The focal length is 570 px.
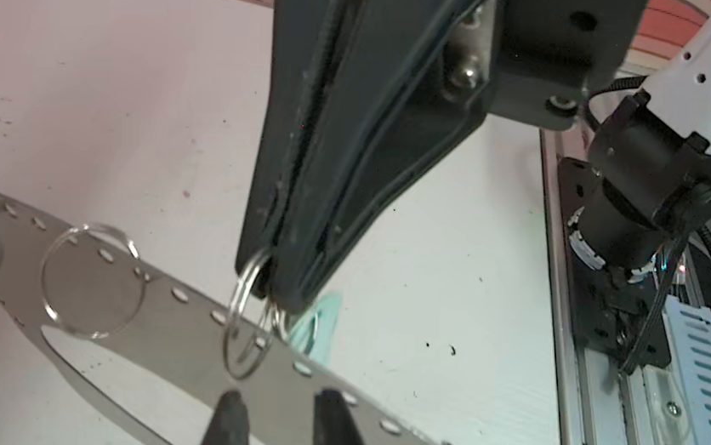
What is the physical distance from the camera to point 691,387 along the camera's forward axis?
49.3 cm

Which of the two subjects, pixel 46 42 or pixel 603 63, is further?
pixel 46 42

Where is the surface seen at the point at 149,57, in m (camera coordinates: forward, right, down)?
(0.610, -0.236, -0.175)

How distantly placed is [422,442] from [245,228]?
0.166 feet

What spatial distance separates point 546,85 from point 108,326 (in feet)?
0.38

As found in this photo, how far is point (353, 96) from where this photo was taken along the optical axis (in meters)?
0.11

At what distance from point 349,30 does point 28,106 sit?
53.7 centimetres

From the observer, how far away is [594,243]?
0.52 m

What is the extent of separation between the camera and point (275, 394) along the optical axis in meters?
0.12

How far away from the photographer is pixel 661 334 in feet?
1.66

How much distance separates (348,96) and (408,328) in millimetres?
381

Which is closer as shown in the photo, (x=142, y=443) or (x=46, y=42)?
(x=142, y=443)

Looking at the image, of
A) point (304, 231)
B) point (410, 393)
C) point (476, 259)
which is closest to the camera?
point (304, 231)

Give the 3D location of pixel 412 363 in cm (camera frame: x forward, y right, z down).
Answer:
(45.8, 3.8, 9.3)

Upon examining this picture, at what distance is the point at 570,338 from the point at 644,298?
75mm

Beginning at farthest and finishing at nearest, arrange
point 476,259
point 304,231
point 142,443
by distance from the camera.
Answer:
point 476,259, point 142,443, point 304,231

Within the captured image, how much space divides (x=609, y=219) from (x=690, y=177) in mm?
80

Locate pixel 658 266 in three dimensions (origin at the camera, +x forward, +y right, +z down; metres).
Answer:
(0.536, 0.252, 0.029)

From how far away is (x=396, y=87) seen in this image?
10.8 cm

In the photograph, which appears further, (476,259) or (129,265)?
(476,259)

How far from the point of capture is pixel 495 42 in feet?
0.44

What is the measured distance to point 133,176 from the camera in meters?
0.51

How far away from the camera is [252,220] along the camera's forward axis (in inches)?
4.40
